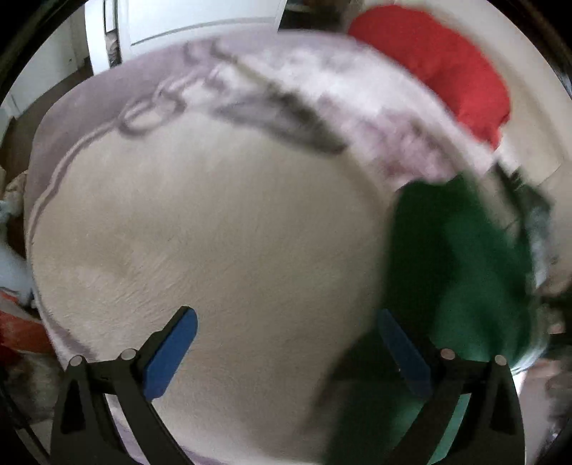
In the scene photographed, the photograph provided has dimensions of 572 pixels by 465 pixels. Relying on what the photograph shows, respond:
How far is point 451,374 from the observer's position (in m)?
0.048

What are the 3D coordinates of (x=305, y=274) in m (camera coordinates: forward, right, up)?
(0.180, 0.015, -0.026)

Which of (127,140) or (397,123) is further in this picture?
(397,123)

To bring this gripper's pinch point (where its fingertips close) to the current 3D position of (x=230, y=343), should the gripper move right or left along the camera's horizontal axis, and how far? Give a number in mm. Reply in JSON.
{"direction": "left", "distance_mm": 41}

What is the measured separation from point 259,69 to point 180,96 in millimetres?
145

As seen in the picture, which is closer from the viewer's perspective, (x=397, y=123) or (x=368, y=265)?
(x=368, y=265)

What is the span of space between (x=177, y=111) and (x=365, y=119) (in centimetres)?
27.5

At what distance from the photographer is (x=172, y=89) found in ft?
0.769

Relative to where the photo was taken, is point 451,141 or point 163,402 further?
point 451,141

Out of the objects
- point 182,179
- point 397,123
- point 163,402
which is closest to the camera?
point 163,402

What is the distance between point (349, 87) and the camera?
333mm

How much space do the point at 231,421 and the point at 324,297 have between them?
13.0cm

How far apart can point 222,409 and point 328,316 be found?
0.116 metres

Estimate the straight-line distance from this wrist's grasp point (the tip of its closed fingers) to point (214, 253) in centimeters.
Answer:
7.2

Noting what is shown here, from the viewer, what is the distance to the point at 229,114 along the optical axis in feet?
0.744

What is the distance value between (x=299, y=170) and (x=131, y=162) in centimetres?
17.8

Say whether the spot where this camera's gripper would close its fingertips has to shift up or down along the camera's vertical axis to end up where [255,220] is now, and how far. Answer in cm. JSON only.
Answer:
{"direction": "up", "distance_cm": 5.3}

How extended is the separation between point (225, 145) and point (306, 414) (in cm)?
26.4

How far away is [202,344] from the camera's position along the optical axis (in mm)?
141

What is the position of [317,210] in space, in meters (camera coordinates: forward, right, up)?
(0.203, 0.028, 0.030)

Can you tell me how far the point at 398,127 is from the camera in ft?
1.054

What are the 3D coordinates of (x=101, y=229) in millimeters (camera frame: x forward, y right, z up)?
(145, -166, 12)

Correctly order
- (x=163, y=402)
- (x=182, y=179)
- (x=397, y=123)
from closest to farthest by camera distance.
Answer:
(x=163, y=402) → (x=182, y=179) → (x=397, y=123)

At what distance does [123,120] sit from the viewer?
7.65 inches

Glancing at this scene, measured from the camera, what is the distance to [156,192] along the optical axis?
0.171 m

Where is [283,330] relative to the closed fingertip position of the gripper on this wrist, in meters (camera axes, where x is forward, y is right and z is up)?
(0.030, -0.002, -0.032)

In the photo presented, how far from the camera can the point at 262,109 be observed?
0.792 feet
